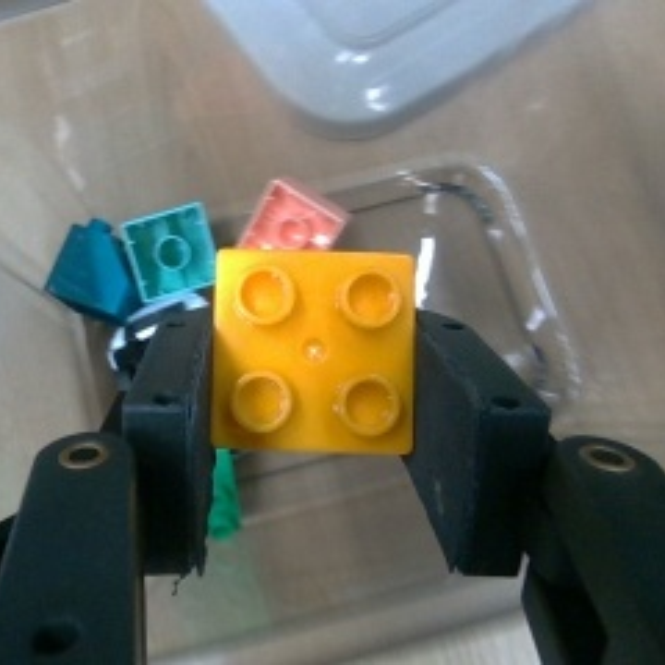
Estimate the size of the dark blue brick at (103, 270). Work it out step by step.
True span ≈ 2.9 cm
Opposite edges: (83, 310), (118, 241)
Apparent span = √((118 − 83)² + (310 − 241)²) = 77 px
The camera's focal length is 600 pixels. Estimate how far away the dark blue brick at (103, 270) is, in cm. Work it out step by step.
Depth = focal length × true span / apparent span = 600 × 2.9 / 77 = 22.6 cm
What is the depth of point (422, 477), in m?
0.093
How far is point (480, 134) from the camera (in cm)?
27.4
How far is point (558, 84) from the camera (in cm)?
28.0
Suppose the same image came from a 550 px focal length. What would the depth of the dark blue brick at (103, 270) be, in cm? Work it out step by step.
Depth = focal length × true span / apparent span = 550 × 2.9 / 77 = 20.7 cm
